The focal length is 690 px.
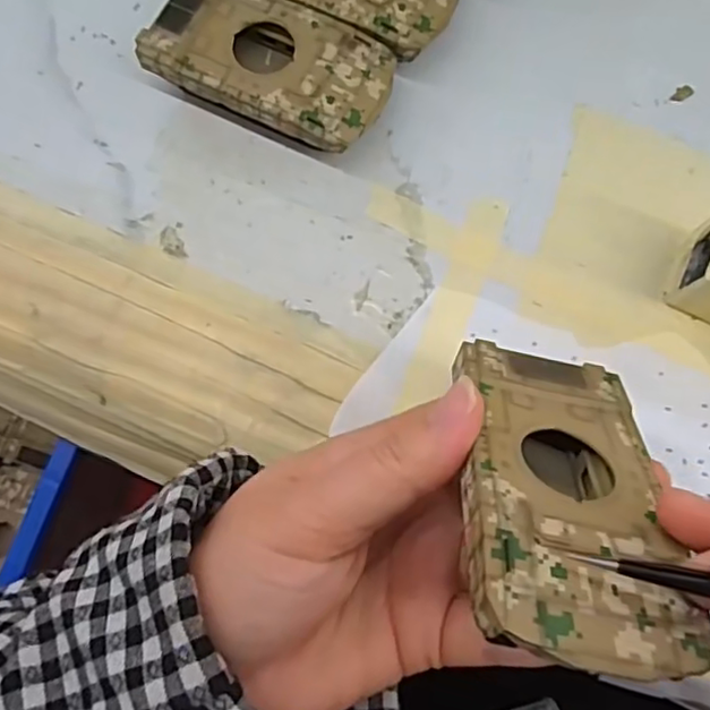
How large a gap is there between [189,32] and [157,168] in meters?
0.06

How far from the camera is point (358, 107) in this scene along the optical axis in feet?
0.88

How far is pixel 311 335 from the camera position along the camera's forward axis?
0.27 meters

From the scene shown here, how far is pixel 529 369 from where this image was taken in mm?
205

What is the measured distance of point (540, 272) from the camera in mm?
274

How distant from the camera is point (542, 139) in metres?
0.29

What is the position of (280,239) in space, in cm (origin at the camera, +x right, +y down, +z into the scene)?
(-3.0, -4.7, 27.6)

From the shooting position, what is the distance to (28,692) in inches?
7.20

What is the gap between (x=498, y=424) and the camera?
0.18 metres

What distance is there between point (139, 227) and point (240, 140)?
2.17 inches

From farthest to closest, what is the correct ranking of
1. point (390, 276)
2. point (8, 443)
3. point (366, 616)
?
point (8, 443), point (390, 276), point (366, 616)

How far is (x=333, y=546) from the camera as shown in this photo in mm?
178

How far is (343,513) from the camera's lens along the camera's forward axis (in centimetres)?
17.8

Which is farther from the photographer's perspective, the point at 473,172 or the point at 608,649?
the point at 473,172

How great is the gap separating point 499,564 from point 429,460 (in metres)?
0.04

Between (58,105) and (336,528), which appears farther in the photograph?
(58,105)

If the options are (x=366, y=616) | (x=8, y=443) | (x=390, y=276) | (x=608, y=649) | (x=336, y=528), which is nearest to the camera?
(x=608, y=649)

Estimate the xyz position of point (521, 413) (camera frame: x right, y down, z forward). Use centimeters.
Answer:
(4.6, 1.6, 19.0)

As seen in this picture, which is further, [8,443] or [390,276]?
[8,443]

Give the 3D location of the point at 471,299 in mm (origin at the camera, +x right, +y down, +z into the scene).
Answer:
(46, -22, 271)

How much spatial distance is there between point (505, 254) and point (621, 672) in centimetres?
17.2

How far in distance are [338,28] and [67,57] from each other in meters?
0.12

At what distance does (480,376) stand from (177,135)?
0.17 meters
